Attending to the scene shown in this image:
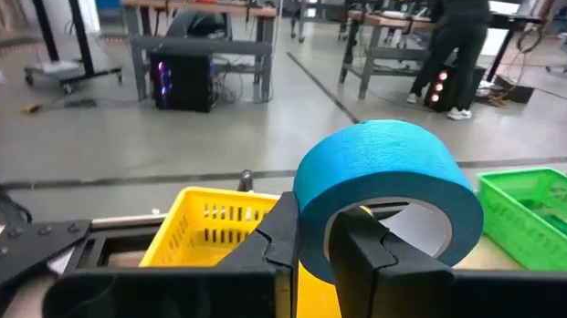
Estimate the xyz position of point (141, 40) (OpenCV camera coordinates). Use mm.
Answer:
(-1225, -1028, 2557)

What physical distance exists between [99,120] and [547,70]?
19.409 feet

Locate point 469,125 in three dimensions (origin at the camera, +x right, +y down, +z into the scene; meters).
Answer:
(1.936, -0.351, 3.039)

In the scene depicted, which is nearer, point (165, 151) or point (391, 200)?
point (391, 200)

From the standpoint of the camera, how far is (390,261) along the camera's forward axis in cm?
6.1

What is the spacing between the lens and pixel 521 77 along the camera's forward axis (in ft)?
13.191

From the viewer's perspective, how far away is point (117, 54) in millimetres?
3687

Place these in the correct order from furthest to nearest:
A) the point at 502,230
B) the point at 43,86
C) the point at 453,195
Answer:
the point at 43,86
the point at 502,230
the point at 453,195

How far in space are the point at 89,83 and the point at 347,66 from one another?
115.95 inches

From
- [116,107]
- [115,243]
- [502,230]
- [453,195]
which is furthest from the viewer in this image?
[116,107]

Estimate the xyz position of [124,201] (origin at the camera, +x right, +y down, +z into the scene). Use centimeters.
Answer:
(-85.8, 23.2, 159.3)

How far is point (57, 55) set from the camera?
9.637 ft

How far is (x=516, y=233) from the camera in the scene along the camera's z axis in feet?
0.909

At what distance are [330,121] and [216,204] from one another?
2.599m

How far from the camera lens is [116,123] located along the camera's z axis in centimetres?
239.7

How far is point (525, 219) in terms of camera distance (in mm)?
268

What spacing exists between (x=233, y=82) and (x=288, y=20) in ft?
6.498

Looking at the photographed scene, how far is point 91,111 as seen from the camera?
2557mm

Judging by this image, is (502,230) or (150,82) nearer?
(502,230)

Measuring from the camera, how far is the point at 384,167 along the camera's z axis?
82 mm

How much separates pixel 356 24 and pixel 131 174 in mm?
3144

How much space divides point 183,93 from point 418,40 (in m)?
2.859

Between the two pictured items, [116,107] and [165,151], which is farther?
[116,107]
